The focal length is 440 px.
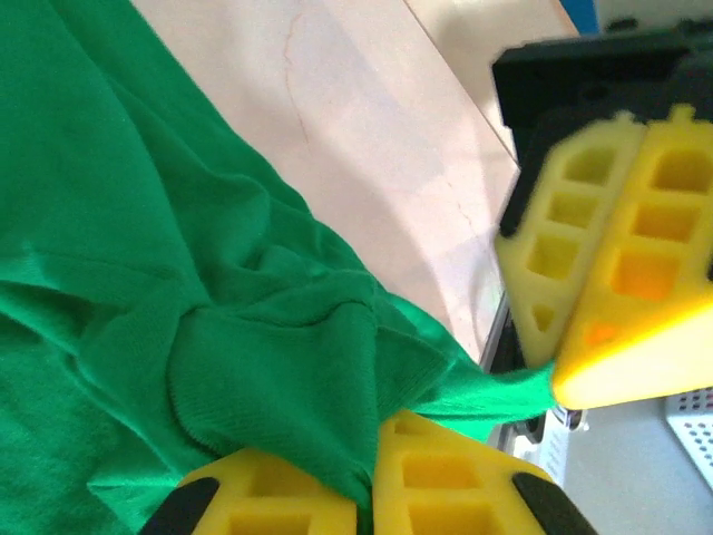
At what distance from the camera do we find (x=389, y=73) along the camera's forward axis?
0.437 meters

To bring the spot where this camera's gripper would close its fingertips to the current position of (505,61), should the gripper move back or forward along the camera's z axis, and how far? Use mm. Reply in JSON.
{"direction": "forward", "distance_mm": 39}

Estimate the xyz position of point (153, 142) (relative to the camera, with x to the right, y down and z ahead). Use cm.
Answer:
(-10.2, -6.2, 21.8)

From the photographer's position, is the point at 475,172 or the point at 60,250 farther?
the point at 475,172

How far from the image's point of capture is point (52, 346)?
0.525 ft

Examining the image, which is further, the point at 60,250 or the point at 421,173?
the point at 421,173

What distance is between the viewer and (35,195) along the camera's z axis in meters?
0.158

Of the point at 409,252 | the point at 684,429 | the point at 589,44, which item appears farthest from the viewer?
the point at 684,429

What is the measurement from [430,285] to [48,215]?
0.263 metres

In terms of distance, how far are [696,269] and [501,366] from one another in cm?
30.7

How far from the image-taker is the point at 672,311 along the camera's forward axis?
0.264 ft

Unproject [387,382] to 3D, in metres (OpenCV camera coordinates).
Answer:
(0.006, 0.022, 0.084)

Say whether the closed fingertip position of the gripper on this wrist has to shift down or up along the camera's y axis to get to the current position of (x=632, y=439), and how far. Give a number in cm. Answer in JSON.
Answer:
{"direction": "down", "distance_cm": 16.6}

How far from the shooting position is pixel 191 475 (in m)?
0.065

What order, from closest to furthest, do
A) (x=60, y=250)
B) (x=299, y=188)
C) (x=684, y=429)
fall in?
(x=60, y=250) < (x=299, y=188) < (x=684, y=429)

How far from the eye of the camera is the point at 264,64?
316 mm

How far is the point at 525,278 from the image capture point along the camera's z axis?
10.1 cm

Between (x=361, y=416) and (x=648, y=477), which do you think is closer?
(x=361, y=416)

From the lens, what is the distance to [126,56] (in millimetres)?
231

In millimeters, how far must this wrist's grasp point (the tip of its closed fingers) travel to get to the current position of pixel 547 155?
79

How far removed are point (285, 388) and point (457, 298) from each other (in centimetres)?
30.8

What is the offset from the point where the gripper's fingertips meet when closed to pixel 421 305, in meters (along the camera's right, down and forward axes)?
(0.048, -0.005, 0.242)

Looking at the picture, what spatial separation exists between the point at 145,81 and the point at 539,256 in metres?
0.225

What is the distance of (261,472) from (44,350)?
0.136 meters

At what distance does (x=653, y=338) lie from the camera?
0.266 ft

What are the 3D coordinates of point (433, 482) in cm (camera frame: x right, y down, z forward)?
(1.3, 3.6, 7.2)

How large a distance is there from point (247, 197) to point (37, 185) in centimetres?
9.3
